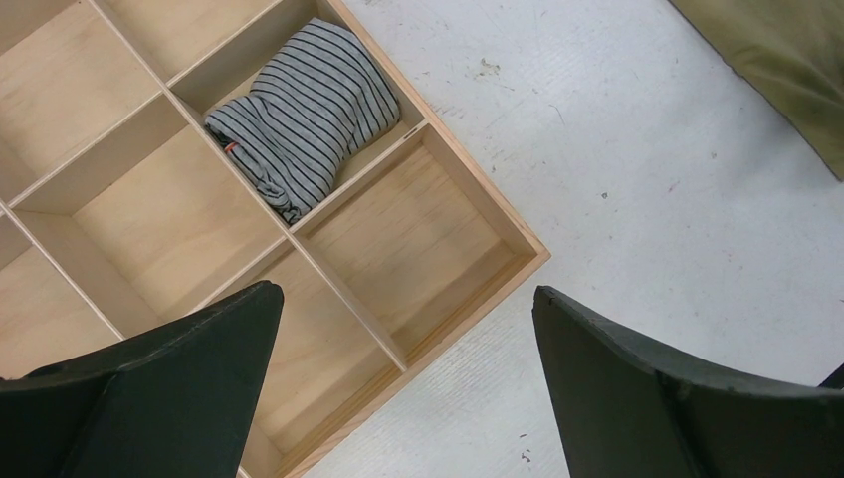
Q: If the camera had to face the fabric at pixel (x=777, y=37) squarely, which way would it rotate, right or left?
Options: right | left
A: right
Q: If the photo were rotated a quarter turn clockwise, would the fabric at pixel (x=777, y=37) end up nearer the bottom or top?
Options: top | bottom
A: bottom
